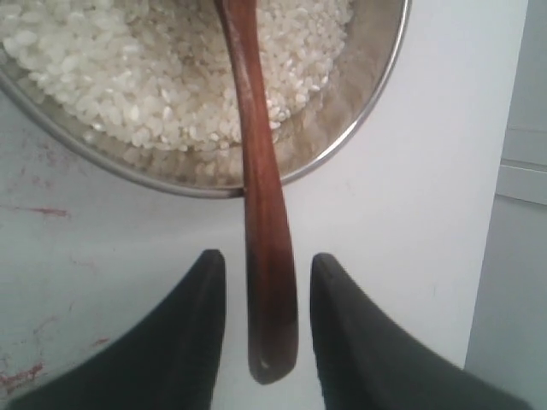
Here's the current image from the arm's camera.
### Say which is nearer to the lens: point x=432, y=313 or the spoon at x=268, y=257. Tell me briefly.
The spoon at x=268, y=257 is closer to the camera.

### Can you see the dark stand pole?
no

### I want to know how far point x=87, y=335 is from the camera. (in centimetres) Tell me briefly.
It's about 17 centimetres away.

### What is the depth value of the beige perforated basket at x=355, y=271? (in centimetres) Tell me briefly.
I don't see a beige perforated basket.

